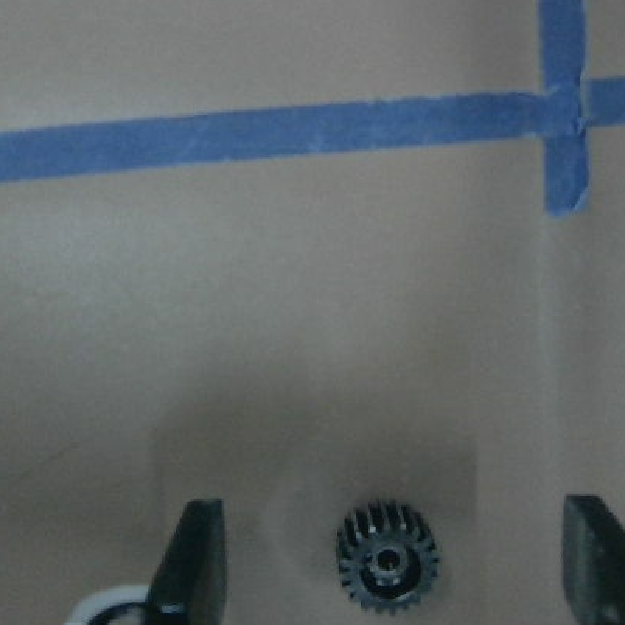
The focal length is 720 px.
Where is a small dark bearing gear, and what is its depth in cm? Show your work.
Position in the image: (387, 554)
Opposite edges: (339, 558), (437, 558)
Apparent span = 437 - 339 = 98 px
Actual span ≈ 2.2 cm
Depth = focal length × actual span / apparent span = 720 × 2.2 / 98 = 16.2 cm
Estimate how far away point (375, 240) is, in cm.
15.2
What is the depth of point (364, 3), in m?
0.145
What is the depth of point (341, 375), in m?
0.157
